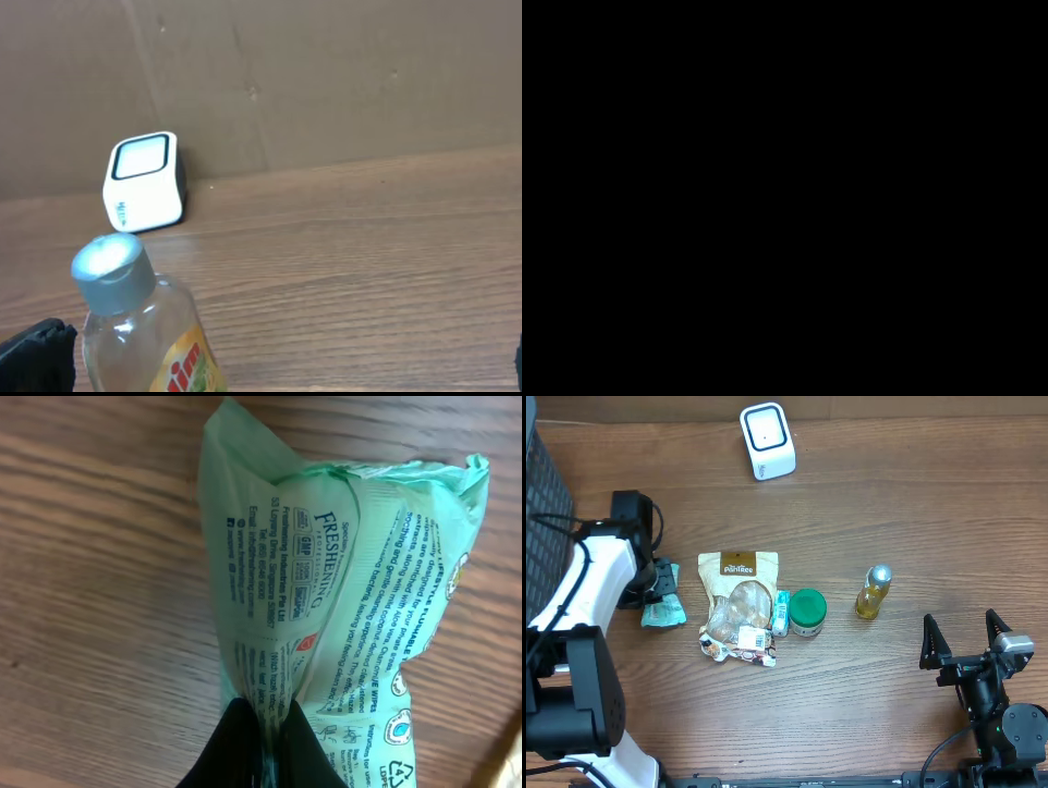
Operator: Quick one: depth of the point at (442, 102), in millimeters? Digits only.
Robot: 547
Operator: what depth is the bottle seen at (151, 347) at
Answer in millimeters. Digits only.
Robot: 208
Operator: Range to the scanner seen at (144, 184), in millimeters? Digits only.
Robot: 552
Operator: Tell me if the point at (55, 84) is farther away than the point at (157, 304). Yes or no?
Robot: yes
Operator: Looking at this photo, what's the depth of the point at (461, 246), in millimeters? Digits only.
Robot: 400
Operator: What is the depth value of the point at (92, 342), in millimeters? Digits only.
Robot: 209
Operator: The point at (346, 231) is how far from the camera, in millimeters? Digits only.
Robot: 469
Operator: Determine whether the point at (244, 139) is located at a distance greater than 500 mm from the camera. Yes or no?
Robot: yes
